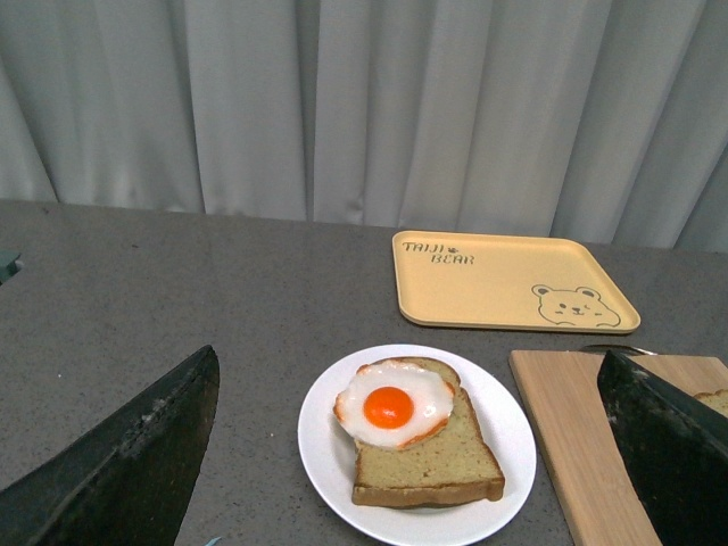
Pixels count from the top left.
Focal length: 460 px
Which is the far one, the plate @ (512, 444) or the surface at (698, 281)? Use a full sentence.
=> Comparing how far the plate @ (512, 444) and the surface at (698, 281) are from the camera, the farther is the surface at (698, 281).
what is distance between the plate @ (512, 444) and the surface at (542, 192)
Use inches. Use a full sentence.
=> Between the plate @ (512, 444) and the surface at (542, 192), the distance is 18.3 inches.
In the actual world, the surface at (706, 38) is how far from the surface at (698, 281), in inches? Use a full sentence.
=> Measured in 3D, the distance from the surface at (706, 38) to the surface at (698, 281) is 13.3 inches.
